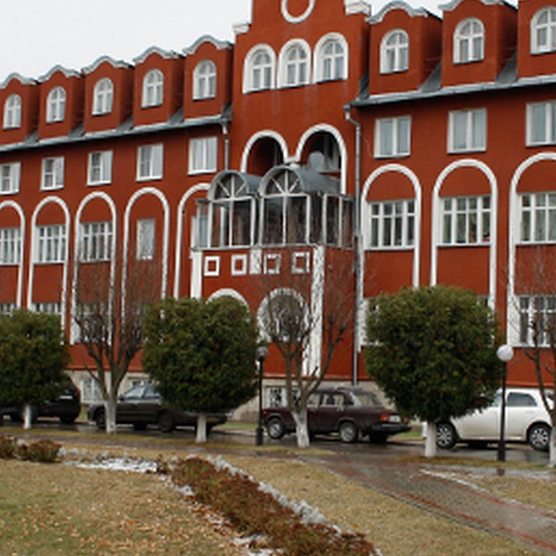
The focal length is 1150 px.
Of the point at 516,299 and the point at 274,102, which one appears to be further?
the point at 274,102

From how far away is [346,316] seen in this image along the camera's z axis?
108 feet

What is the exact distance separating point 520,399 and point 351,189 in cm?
1413

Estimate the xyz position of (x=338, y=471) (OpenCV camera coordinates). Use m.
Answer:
(1.13, 3.61, 21.44)

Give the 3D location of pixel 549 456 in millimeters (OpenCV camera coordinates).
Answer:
(6293, 4138, 26560)

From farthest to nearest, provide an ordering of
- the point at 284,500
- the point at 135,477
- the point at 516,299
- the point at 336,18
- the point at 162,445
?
the point at 336,18 > the point at 516,299 > the point at 162,445 > the point at 135,477 > the point at 284,500

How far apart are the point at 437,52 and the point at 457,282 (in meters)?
8.48

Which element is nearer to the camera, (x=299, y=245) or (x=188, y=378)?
(x=188, y=378)

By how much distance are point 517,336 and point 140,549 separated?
2566cm

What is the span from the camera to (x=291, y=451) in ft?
90.2

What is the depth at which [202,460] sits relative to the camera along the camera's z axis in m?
20.3

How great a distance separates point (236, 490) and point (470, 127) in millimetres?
25308

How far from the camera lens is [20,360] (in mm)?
34859

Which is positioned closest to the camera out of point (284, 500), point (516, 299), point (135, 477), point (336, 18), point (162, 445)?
point (284, 500)

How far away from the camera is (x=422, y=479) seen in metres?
20.3

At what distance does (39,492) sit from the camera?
1661 centimetres

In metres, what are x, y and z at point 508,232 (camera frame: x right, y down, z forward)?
(7.61, -1.49, 37.92)

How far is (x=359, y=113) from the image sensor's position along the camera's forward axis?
41497 millimetres

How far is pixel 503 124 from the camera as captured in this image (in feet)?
126

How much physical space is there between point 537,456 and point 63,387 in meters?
15.6

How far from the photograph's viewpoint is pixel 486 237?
127ft

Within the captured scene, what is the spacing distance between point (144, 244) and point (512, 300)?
1735cm

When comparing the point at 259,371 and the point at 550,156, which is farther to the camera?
the point at 550,156
